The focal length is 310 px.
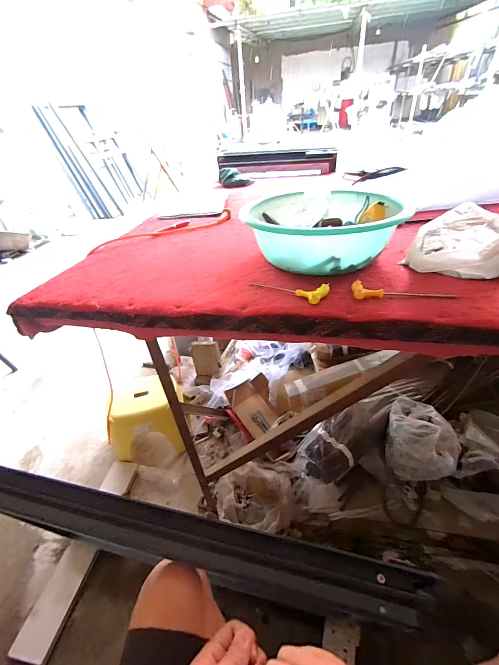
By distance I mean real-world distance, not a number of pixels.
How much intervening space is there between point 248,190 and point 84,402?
1.26 metres

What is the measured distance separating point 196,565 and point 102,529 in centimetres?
17.5

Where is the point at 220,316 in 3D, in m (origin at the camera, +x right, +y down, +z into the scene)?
(-0.049, -0.027, 0.518)

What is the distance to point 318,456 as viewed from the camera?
30.92 inches

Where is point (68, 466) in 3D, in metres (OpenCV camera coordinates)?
(-0.720, 0.534, 1.221)

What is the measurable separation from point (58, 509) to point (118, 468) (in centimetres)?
66.8

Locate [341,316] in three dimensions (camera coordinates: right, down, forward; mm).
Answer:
(141, -25, 470)

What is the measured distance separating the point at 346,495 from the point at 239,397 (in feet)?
1.79

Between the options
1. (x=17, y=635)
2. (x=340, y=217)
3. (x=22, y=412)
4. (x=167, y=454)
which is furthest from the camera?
(x=22, y=412)

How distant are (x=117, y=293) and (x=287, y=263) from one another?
32.7 cm

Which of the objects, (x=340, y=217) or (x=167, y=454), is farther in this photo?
(x=167, y=454)

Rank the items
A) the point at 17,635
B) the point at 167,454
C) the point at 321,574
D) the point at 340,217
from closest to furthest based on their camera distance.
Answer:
the point at 321,574
the point at 340,217
the point at 17,635
the point at 167,454

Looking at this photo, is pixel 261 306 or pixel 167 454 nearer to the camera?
pixel 261 306

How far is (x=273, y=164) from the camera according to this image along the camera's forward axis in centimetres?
141.6

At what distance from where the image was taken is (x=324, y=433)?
0.83 meters

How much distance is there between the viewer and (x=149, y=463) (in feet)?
4.11

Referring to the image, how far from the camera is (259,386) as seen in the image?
1292 mm

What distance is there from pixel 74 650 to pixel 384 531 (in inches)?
35.75

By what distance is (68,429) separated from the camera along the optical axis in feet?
4.67

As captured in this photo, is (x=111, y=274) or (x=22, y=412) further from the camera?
(x=22, y=412)

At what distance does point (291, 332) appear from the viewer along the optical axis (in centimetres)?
49.9

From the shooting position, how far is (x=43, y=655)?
2.584 ft

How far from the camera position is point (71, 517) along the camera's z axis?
549 millimetres
